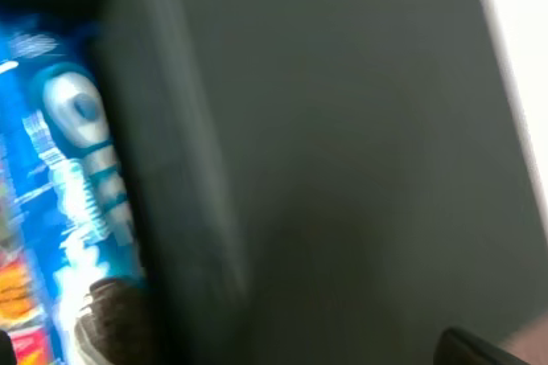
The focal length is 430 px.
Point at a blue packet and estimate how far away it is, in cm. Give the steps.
Pixel: (29, 76)
Opposite edges: (21, 236), (127, 204)
Span in pixels = √((127 − 21)² + (236 − 204)²) = 111 px
True span ≈ 4.1 cm
Distance = focal length × true span / span in pixels = 430 × 4.1 / 111 = 15.9 cm
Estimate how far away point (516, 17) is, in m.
0.325
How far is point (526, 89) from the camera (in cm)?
33.4
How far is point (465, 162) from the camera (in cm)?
19.5
